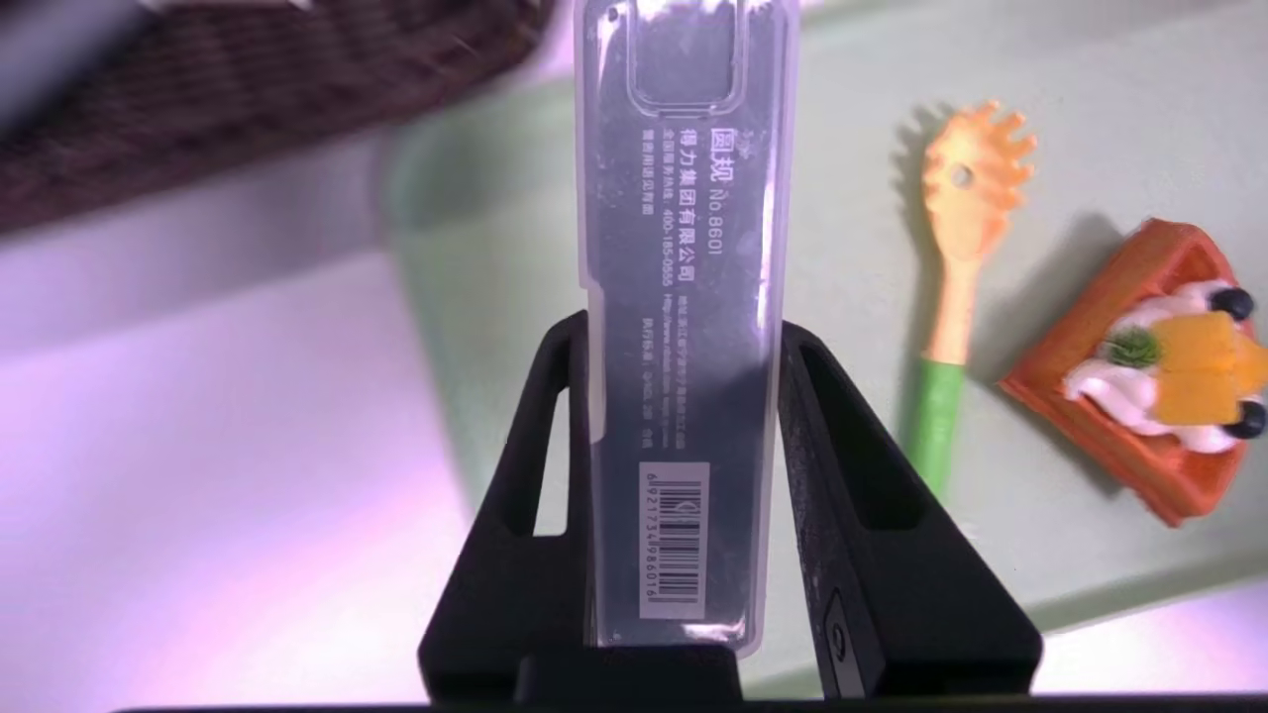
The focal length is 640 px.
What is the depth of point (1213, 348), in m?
0.203
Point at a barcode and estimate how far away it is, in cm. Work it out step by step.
Position in the image: (671, 481)
Edge pixels: (674, 462), (674, 619)
Size in the image = 619 - 462 = 157 px
True size ≈ 4.0 cm
Distance from the camera = focal length × true size / size in the image = 640 × 4.0 / 157 = 16.3 cm
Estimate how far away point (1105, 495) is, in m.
0.260
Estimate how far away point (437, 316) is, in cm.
25.9
